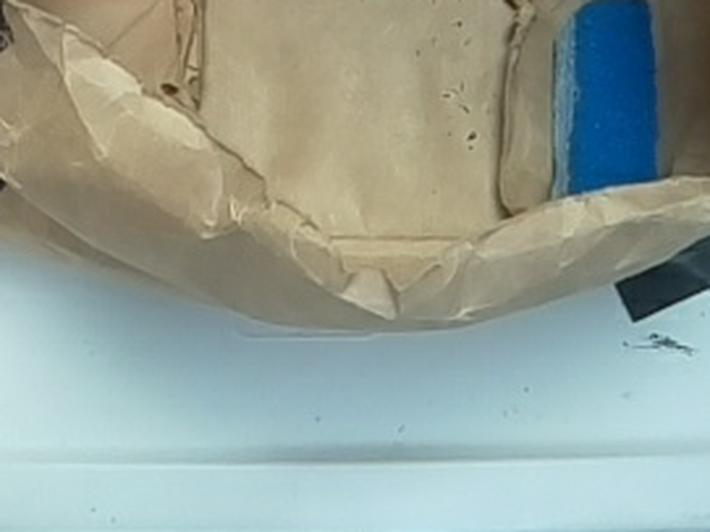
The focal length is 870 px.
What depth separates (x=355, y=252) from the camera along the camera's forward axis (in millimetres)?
283

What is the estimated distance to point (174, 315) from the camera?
274 millimetres

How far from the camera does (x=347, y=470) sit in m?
0.275

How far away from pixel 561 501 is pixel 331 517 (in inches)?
2.91

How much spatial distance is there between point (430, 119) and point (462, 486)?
120 mm

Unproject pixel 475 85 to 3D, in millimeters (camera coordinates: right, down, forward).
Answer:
(40, -60, 303)

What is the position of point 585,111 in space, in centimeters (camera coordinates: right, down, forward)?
(7.0, -4.7, 28.2)

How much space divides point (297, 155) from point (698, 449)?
0.527 feet

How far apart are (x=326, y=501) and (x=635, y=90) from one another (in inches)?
6.24

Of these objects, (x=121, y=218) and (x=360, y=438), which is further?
(x=360, y=438)

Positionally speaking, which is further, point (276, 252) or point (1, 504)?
point (1, 504)

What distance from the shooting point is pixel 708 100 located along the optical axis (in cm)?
29.8

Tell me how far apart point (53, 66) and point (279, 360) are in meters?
0.142

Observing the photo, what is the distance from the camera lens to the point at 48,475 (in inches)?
10.25

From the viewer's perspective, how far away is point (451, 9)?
0.304 meters

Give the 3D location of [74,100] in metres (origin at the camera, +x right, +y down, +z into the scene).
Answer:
(-0.051, -0.031, 0.157)

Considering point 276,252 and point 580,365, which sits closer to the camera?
point 276,252

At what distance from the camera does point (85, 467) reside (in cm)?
26.2

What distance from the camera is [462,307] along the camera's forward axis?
0.165m

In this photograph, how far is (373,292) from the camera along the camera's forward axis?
0.153 m

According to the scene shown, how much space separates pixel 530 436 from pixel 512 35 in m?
0.132
